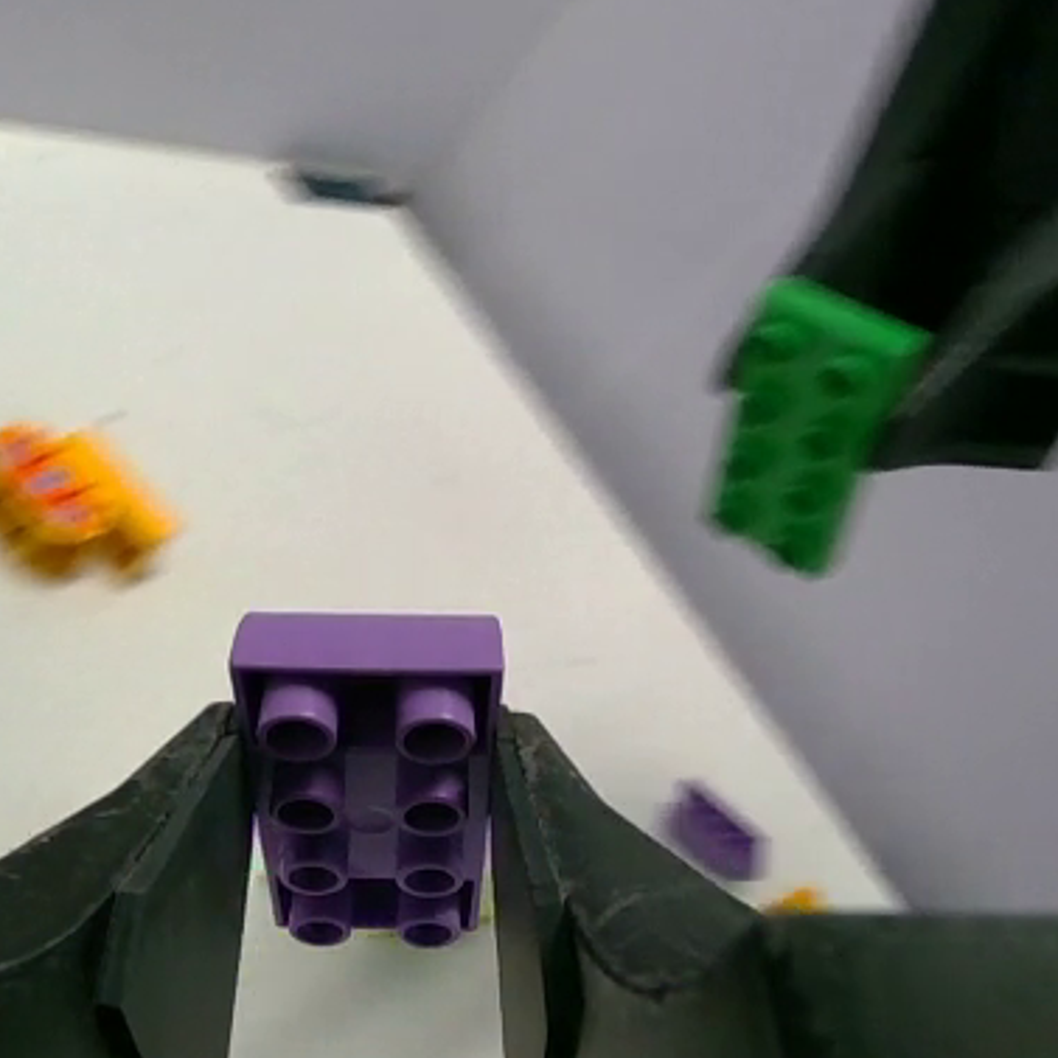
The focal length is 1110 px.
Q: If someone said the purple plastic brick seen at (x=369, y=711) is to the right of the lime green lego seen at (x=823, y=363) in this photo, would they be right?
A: no
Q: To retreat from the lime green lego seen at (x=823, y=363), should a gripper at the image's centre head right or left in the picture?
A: left
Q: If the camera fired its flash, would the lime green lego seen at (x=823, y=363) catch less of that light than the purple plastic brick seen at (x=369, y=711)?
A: yes
